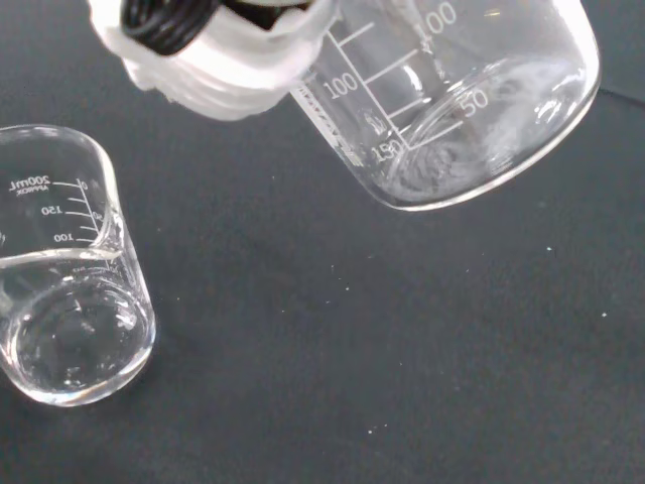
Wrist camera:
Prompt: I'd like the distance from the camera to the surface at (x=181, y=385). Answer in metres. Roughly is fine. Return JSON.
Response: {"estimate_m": 0.27}

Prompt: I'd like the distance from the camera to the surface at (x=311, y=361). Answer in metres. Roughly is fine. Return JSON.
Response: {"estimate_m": 0.28}

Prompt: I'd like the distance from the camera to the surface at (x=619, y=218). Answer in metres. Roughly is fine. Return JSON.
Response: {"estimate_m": 0.36}

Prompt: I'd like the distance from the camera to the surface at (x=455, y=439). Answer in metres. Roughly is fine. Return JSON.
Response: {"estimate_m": 0.26}

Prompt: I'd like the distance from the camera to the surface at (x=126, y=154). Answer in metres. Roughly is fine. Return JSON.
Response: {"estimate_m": 0.36}

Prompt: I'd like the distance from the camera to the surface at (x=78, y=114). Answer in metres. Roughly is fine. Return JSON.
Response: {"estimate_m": 0.38}

